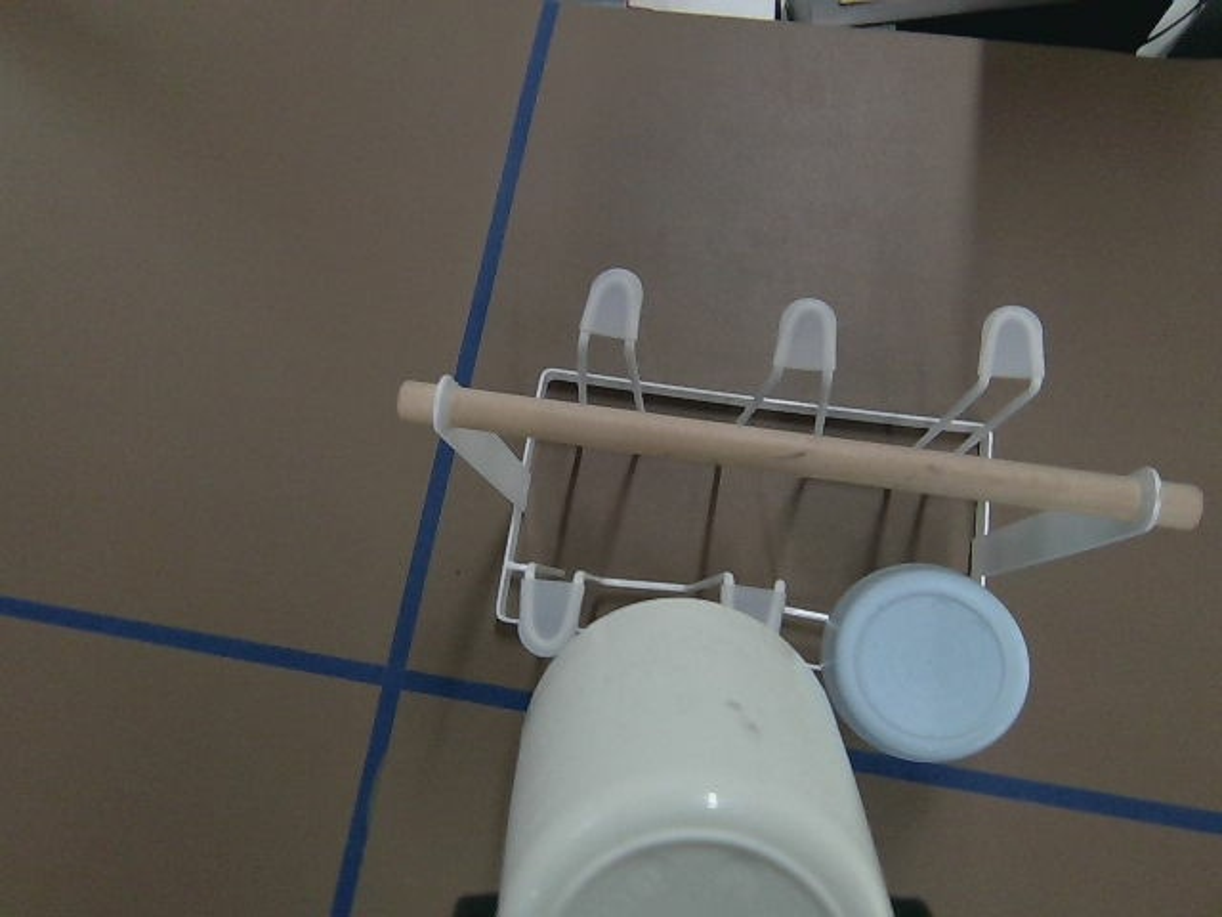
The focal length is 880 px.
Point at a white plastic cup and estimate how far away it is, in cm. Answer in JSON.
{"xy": [684, 788], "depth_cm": 12.6}
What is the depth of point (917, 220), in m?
0.47
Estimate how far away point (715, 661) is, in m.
0.15
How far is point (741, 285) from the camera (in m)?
0.47
